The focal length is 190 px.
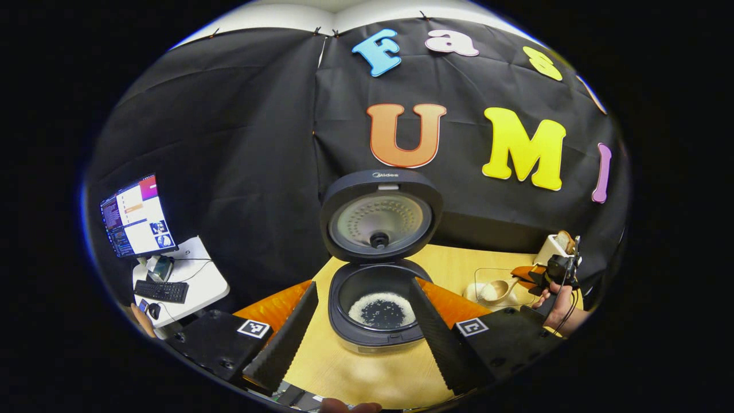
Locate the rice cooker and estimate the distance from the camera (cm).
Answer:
(378, 321), 31.8 cm

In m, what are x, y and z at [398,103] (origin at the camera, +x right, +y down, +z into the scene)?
(0.131, -0.466, 0.596)

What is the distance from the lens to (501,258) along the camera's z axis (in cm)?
54.8

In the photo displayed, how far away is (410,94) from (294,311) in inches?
30.42

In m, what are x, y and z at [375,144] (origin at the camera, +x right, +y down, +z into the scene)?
(0.045, -0.290, 0.692)

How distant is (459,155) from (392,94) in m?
0.383

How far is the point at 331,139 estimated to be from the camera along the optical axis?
0.765 meters

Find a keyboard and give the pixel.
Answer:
[161, 291]

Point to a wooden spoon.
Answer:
[498, 289]

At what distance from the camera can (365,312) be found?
342 mm

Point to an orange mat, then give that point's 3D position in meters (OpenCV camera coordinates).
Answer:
(275, 304), at (-0.060, 0.074, 0.096)

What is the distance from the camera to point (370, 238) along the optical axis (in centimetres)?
37.1

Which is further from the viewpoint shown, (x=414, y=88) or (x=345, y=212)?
(x=414, y=88)

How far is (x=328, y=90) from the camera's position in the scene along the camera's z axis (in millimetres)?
699

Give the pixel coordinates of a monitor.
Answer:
[137,218]

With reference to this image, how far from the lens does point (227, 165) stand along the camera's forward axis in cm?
58.0

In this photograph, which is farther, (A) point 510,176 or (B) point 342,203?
(A) point 510,176

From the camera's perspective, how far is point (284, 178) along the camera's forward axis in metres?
0.754

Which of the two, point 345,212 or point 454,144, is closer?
point 345,212

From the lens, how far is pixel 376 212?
321 mm

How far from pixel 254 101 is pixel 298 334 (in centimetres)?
89.4

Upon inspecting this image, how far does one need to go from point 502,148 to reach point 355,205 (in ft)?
1.758
